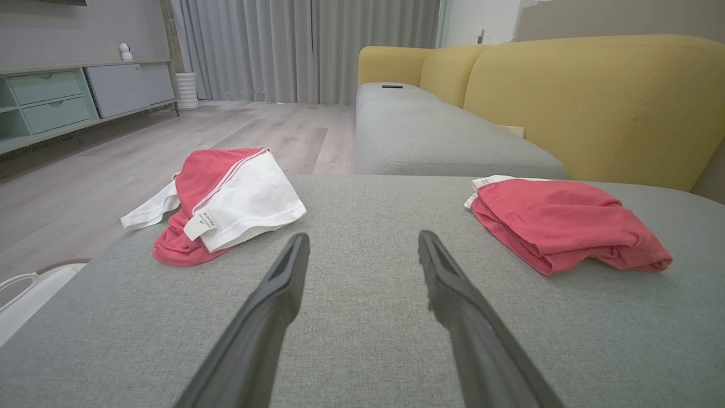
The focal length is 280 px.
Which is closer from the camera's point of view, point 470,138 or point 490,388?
point 490,388

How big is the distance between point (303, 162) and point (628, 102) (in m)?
1.443

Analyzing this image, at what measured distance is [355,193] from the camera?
42.8 cm

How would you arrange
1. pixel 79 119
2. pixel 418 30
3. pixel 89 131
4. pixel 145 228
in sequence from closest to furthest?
1. pixel 145 228
2. pixel 79 119
3. pixel 89 131
4. pixel 418 30

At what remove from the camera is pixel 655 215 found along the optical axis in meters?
0.404

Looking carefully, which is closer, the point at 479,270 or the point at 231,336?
the point at 231,336

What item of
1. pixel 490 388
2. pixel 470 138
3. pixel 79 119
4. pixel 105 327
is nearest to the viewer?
pixel 490 388

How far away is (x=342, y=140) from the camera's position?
212.1 cm

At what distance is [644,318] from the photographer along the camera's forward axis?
0.239 m

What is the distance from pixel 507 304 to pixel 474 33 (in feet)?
8.777

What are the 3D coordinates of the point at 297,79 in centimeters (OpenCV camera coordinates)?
(-83.9, -176.9, 356.4)

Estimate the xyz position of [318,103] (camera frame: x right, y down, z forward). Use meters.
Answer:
(-0.587, -1.503, 3.702)

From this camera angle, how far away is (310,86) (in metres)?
3.606

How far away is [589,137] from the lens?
74.8cm

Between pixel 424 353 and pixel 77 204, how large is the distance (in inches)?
61.29

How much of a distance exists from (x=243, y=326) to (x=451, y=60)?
221.3 centimetres

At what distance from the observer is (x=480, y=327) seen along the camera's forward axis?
0.067 metres

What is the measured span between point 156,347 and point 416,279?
22.7 cm

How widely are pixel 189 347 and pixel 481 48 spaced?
192.1 cm

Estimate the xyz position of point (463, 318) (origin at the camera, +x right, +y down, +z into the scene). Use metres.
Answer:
(0.026, 0.027, 0.072)

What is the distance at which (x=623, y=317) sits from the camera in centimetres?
24.0

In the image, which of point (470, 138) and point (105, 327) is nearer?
point (105, 327)

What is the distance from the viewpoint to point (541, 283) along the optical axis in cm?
26.9
